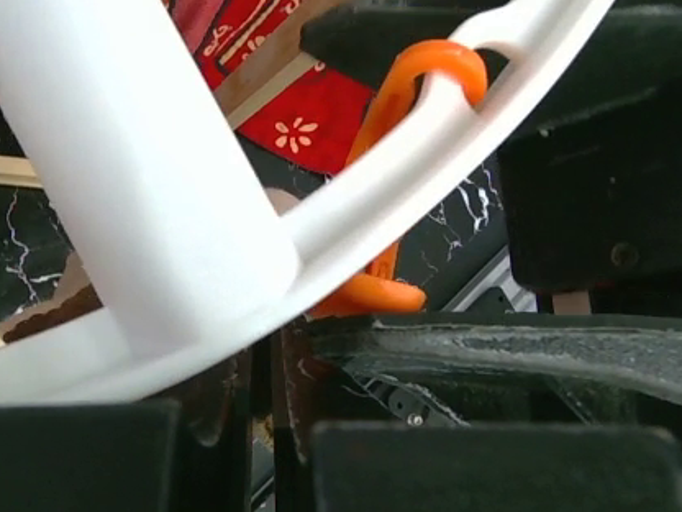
- Camera distance of point (412,240)? Answer in a sentence.
- The distance between the lens and point (412,240) is 0.681 metres.
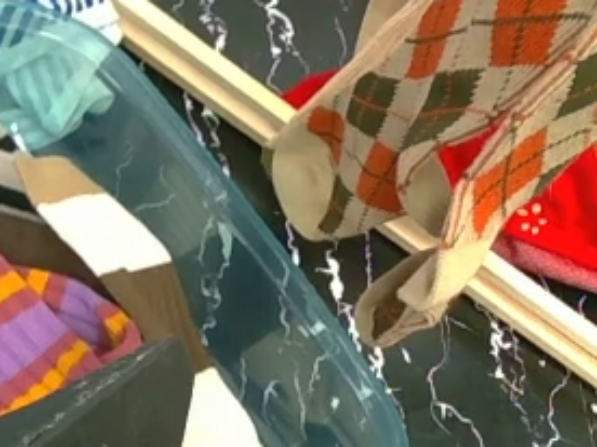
- Camera distance of point (20,275)? Answer in a sentence.
- The distance between the lens and point (20,275) is 0.439 metres.
